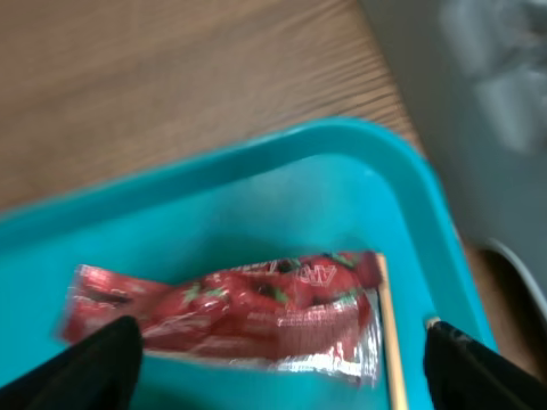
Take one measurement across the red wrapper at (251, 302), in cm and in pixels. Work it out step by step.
Actual span ≈ 13.5 cm
Opposite edges: (75, 280), (376, 318)
Span in pixels = √((376 − 75)² + (318 − 280)²) = 303 px
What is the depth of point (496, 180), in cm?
14.5
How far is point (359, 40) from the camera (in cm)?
18.7
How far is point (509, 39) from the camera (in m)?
0.12
